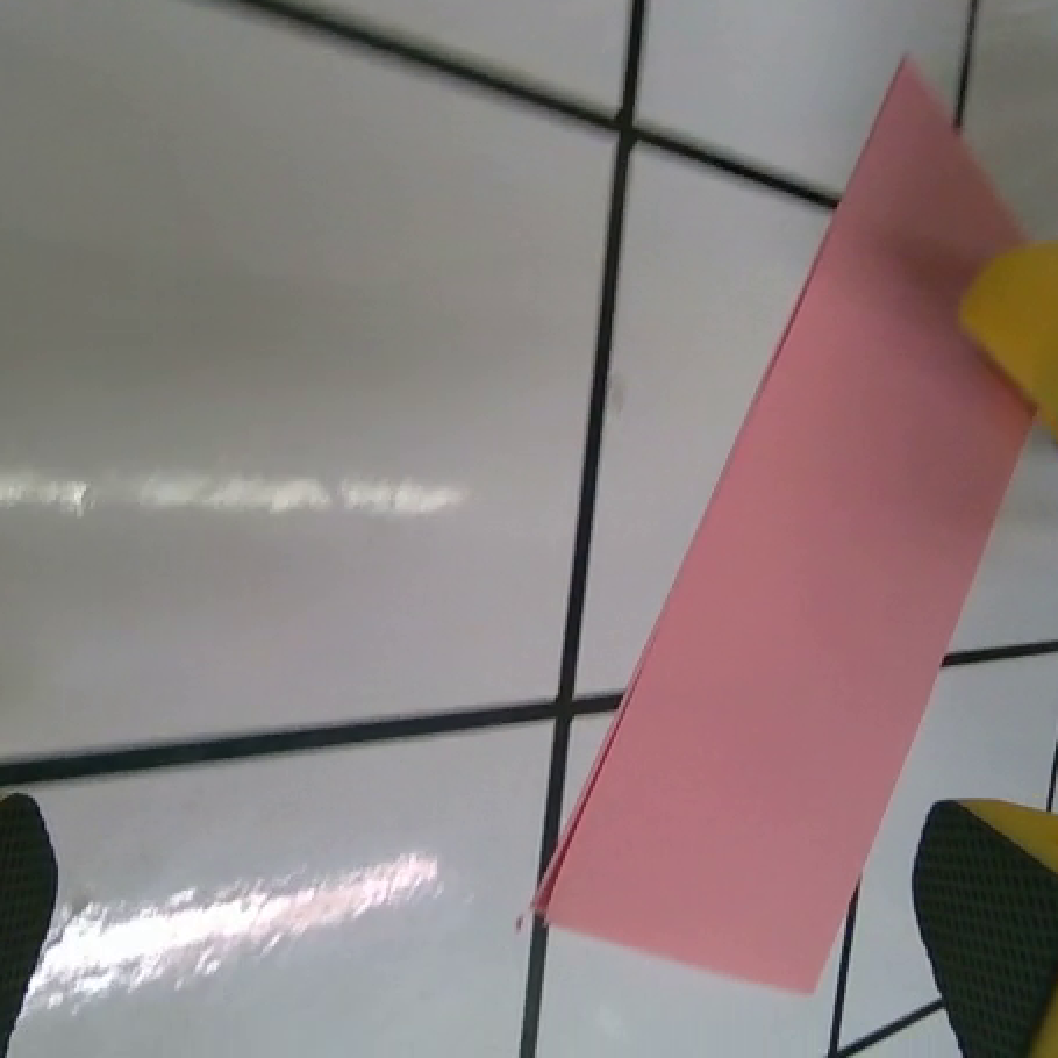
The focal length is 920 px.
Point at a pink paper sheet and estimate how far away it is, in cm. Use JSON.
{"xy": [715, 847], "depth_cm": 19.1}
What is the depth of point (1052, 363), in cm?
15.6
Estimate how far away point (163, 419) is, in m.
0.118
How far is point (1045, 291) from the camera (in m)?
0.162
